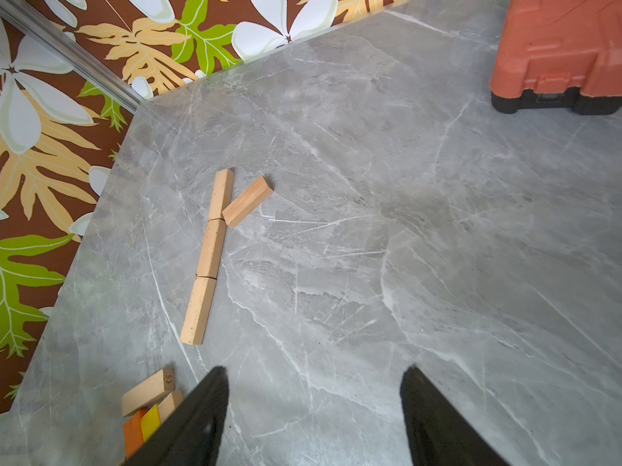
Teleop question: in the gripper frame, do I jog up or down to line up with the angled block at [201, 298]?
Down
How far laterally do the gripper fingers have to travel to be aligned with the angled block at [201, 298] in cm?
Left: 14.1 centimeters
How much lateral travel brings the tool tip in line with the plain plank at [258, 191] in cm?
Left: 7.4 centimeters
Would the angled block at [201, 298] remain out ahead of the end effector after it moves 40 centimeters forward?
No
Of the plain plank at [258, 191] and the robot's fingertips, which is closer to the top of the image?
The plain plank at [258, 191]
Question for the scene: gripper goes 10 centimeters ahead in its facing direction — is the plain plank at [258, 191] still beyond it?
Yes
